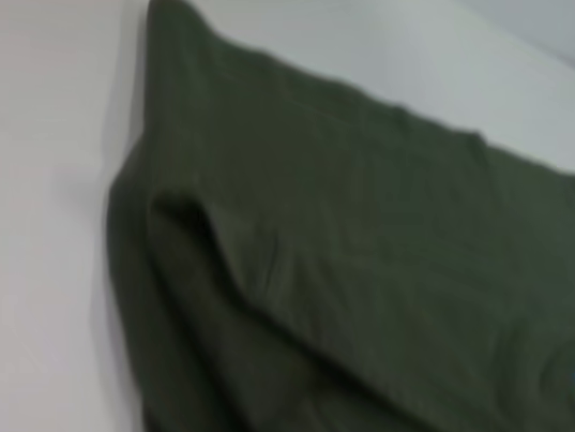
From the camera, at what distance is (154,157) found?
315mm

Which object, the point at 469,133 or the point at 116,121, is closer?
the point at 116,121

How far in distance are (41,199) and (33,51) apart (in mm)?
104

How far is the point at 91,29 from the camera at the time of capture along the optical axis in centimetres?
37.3

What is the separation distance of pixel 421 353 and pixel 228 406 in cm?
12.2

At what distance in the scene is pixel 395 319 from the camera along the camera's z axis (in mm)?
333

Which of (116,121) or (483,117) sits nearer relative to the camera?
(116,121)

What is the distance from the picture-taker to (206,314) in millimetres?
256

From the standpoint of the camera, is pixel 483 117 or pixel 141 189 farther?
pixel 483 117

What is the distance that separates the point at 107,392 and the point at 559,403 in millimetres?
254

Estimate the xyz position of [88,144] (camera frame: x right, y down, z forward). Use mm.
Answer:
(-92, -33, 302)

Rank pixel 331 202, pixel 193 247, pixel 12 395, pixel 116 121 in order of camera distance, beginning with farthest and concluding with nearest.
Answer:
pixel 331 202, pixel 116 121, pixel 193 247, pixel 12 395

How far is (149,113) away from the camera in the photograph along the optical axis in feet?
1.111

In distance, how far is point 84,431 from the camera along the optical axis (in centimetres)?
20.6

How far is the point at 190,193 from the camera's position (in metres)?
0.305

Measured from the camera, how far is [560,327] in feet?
1.386

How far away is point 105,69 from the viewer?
13.90 inches

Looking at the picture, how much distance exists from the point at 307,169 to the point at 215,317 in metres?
0.156

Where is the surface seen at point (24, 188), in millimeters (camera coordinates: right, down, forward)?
(-106, -11, 263)

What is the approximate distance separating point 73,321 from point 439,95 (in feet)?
1.535

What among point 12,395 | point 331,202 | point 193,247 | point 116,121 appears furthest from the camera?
point 331,202

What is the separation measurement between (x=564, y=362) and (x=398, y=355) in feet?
0.451

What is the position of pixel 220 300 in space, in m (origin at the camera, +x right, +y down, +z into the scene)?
(-0.027, 0.034, 0.263)
